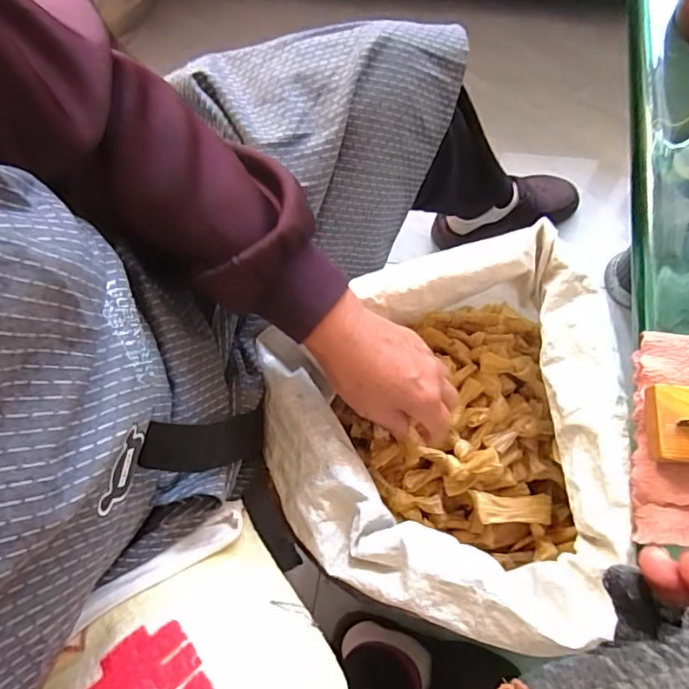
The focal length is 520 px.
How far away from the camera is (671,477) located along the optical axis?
30.9 cm

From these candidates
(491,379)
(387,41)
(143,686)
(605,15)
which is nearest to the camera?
(143,686)

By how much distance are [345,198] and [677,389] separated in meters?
0.296

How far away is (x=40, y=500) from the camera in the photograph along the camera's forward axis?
19.4cm

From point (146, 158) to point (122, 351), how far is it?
0.115 meters

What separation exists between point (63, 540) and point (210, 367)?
0.557 feet

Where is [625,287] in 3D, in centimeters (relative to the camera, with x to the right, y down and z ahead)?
(44.7, -9.0, 79.3)

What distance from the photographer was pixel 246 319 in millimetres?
442

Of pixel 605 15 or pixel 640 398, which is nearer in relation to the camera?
pixel 640 398

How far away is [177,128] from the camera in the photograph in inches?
11.85

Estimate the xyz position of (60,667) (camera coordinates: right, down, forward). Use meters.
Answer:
(-0.160, 0.184, 0.314)

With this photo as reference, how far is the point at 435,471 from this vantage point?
48.7 centimetres

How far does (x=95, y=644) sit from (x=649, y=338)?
1.294 ft

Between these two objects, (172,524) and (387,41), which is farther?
(387,41)

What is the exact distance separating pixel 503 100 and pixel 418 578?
0.892 metres

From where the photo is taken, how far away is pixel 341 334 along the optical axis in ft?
1.163

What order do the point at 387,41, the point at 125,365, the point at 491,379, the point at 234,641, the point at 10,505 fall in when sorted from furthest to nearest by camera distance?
the point at 491,379 > the point at 387,41 > the point at 234,641 > the point at 125,365 > the point at 10,505

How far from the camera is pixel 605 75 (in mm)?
952

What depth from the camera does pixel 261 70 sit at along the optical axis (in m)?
0.440

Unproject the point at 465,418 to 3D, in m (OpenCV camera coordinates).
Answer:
(0.116, 0.069, 0.485)

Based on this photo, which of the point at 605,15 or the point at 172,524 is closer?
the point at 172,524

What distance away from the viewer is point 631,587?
0.704ft

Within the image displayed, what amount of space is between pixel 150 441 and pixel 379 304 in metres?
0.204
